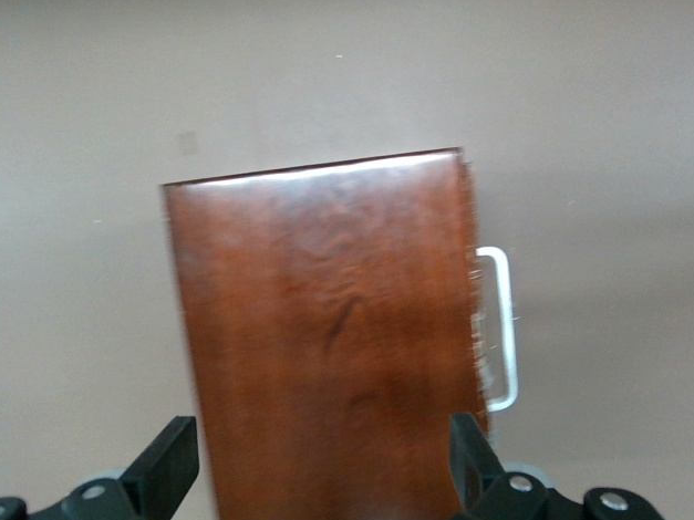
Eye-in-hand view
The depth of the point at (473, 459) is 11.8 centimetres.
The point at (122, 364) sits 60.8 centimetres from the camera.
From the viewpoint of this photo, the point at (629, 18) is 52.5 centimetres away.
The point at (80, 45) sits 56.5 centimetres from the camera.
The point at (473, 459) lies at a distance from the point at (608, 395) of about 56.8 centimetres.
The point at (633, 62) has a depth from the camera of 52.9 centimetres.
